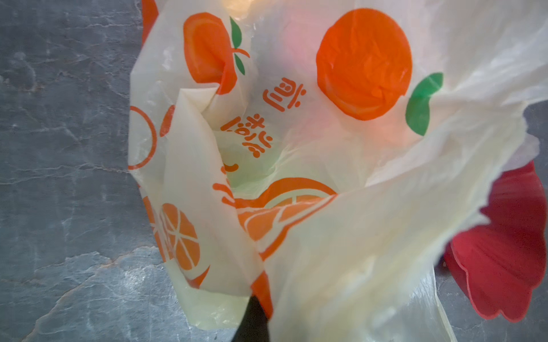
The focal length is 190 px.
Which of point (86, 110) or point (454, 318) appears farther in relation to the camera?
point (454, 318)

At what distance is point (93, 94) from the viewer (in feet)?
0.48

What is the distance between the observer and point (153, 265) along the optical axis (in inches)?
6.03

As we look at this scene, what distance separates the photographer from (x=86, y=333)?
13.6 cm

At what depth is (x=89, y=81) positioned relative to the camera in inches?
5.77

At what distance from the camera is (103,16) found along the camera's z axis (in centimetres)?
15.3

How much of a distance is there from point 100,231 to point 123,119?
82mm

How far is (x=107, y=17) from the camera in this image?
154 millimetres

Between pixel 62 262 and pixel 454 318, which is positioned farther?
pixel 454 318

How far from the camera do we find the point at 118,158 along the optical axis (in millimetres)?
150

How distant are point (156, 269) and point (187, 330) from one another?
0.181 ft

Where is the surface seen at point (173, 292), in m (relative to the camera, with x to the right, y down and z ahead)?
(-0.082, 0.099, 0.157)

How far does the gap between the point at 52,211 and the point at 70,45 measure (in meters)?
0.12

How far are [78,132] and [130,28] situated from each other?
0.09 m

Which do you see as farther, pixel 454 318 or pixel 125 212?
pixel 454 318

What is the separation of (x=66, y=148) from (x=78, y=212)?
4.4 centimetres

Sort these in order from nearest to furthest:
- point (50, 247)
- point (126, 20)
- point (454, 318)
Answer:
1. point (50, 247)
2. point (126, 20)
3. point (454, 318)

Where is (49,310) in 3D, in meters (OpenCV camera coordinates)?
(-0.152, 0.094, 0.130)

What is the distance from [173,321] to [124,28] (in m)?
0.23

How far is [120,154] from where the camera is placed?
15.1 centimetres

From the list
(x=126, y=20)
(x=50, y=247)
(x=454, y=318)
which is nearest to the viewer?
(x=50, y=247)

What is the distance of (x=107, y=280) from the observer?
0.14 meters

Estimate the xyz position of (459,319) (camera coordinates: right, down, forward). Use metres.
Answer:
(0.278, 0.219, 0.286)
